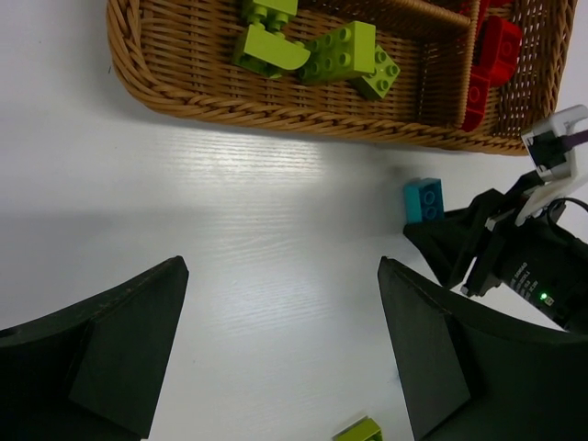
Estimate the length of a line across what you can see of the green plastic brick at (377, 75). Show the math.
Actual size ≈ 3.7 cm
Opposite edges: (363, 94), (391, 58)
Size in pixels = sqrt((391 - 363)^2 + (94 - 58)^2) = 46 px
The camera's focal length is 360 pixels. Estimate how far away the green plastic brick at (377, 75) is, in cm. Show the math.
Depth = focal length * actual size / size in pixels = 360 * 3.7 / 46 = 29.0 cm
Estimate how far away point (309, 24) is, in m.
0.291
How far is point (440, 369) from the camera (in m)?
0.088
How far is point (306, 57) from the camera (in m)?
0.259
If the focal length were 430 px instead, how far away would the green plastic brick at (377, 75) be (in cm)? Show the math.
Depth = focal length * actual size / size in pixels = 430 * 3.7 / 46 = 34.6 cm
